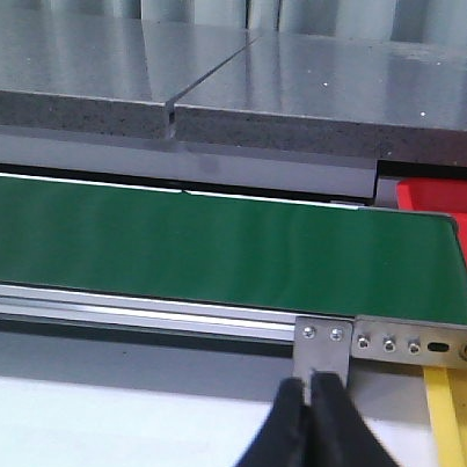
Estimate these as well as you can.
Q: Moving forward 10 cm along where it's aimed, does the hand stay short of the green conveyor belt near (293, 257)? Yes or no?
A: yes
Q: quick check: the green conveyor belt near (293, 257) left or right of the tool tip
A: left
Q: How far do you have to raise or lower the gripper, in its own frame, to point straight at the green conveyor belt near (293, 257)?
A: 5.8 cm down
